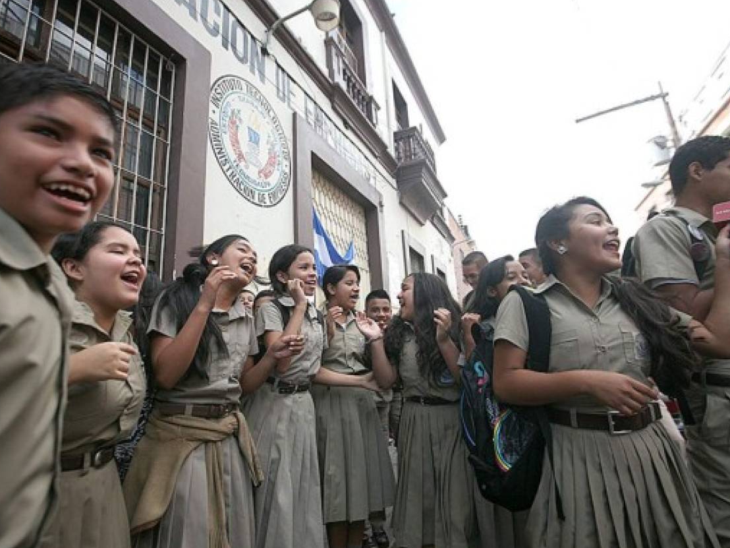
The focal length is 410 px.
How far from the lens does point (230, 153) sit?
12.2 ft

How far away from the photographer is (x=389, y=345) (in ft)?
8.76

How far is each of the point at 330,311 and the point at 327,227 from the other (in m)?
3.12

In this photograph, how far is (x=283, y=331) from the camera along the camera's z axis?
225 centimetres

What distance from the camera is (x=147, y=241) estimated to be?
117 inches

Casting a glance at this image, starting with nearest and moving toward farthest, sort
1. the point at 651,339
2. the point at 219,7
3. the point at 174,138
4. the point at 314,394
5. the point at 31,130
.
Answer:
the point at 31,130, the point at 651,339, the point at 314,394, the point at 174,138, the point at 219,7

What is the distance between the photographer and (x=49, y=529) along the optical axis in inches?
42.7

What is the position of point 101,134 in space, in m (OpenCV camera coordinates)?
(-0.57, -0.30, 0.87)

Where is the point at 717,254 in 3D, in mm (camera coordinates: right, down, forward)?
(1418, -79, 1704)

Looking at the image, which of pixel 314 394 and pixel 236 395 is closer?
pixel 236 395

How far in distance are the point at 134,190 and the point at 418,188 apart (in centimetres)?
633

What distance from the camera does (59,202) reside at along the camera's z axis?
0.77 meters

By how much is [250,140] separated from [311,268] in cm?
206

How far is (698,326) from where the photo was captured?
1621 mm

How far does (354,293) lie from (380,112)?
6.19 m

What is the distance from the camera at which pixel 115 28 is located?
2.95 meters

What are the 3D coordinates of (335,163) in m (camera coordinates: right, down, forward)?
(-0.42, -1.52, 5.65)

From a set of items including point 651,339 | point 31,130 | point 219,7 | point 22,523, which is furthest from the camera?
point 219,7

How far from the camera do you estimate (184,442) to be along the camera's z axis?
5.23ft

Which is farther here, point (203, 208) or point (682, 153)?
point (203, 208)

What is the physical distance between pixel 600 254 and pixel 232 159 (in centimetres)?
311

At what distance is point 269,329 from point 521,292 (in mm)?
1320

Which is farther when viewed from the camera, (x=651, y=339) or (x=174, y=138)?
(x=174, y=138)
